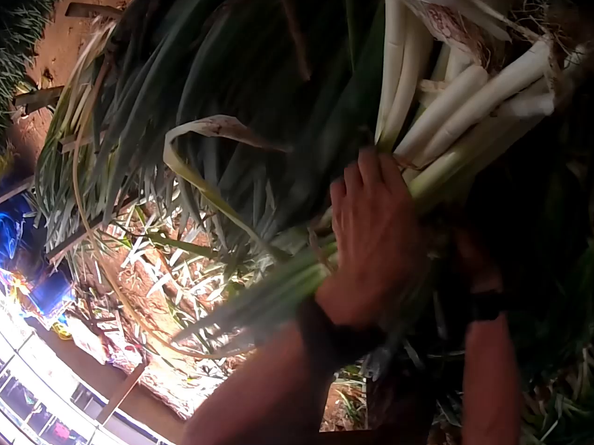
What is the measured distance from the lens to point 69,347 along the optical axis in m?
1.506

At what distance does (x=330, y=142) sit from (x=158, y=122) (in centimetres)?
23.1

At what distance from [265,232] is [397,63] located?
1.090ft

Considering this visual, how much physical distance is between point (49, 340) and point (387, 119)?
2.569 m

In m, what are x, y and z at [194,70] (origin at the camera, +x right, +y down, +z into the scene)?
(-0.113, -0.174, 0.277)

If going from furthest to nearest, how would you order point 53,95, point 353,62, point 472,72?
1. point 53,95
2. point 353,62
3. point 472,72

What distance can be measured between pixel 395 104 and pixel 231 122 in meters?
0.190

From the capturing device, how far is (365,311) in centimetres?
23.8

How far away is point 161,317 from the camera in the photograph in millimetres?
1321

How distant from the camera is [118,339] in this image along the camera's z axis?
1.524 meters

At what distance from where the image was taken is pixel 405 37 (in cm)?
23.5

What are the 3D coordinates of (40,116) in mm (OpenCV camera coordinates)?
(-1218, -548, 893)

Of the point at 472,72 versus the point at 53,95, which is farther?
the point at 53,95

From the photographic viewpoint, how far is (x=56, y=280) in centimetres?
121.3

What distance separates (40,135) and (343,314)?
1.595 m

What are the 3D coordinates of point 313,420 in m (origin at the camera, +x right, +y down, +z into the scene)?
(0.029, 0.311, 0.375)

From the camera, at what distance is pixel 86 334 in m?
1.221

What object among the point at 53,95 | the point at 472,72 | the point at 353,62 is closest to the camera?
the point at 472,72

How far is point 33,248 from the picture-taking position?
45.13 inches

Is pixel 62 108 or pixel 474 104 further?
pixel 62 108

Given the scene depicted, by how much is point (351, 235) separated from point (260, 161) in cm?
21.9

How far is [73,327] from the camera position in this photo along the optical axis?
123.8cm

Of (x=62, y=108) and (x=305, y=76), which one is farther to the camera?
(x=62, y=108)
